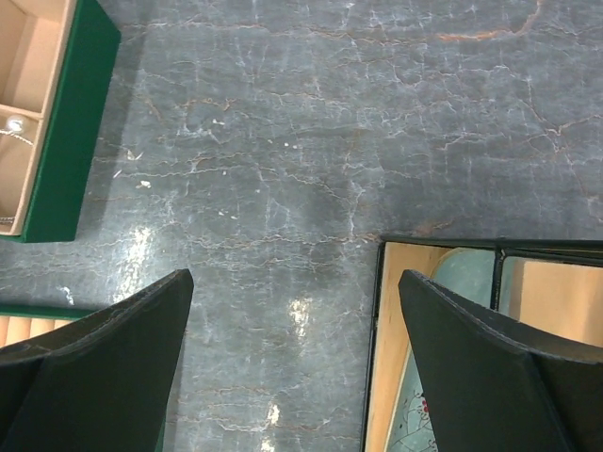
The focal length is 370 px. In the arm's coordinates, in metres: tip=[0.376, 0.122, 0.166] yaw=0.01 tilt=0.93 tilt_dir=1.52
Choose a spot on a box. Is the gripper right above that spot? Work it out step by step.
Box: at (76, 123)
Spot straight below the gripper: (282, 264)
Offset right in the image ≈ -0.147 m
Offset up in the image ≈ 0.101 m
Image right, in the arm's axes = (cos(yaw), sin(yaw)) = (cos(0.01), sin(0.01)) = (1.000, 0.010)
Image up, in the arm's axes = (-sin(yaw), cos(yaw)) = (-0.010, 1.000)
Move = offset right * image right + offset up * image up = -0.147 * (1.000, 0.010) + 0.101 * (-0.010, 1.000) = (-0.148, 0.100) m
New position = tip + move = (0.376, 0.122) + (-0.148, 0.100) = (0.228, 0.222) m
Distance to move = sqrt((-0.148)^2 + 0.100^2) = 0.179 m
Lined up (within 0.02 m)? 0.179 >= 0.02, so no
